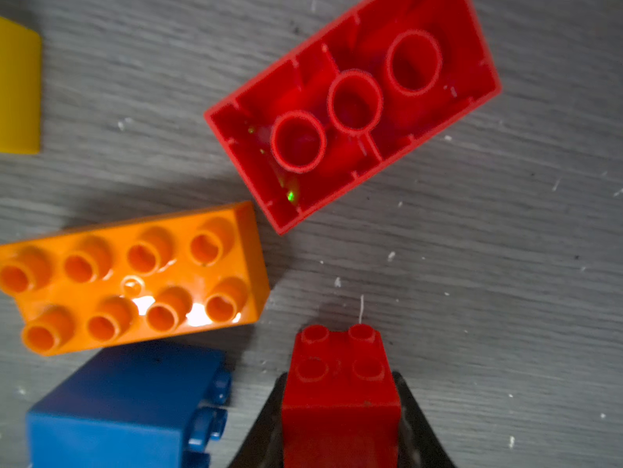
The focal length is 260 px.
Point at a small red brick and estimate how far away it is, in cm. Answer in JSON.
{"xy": [341, 396], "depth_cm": 6.9}
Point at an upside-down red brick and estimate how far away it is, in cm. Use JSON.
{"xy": [352, 116], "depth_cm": 7.4}
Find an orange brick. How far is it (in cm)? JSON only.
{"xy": [131, 278], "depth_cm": 7.1}
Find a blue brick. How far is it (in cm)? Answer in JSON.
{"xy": [123, 405], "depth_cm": 7.4}
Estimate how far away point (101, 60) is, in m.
0.073
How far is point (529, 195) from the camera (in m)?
0.088
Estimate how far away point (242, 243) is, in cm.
7.3
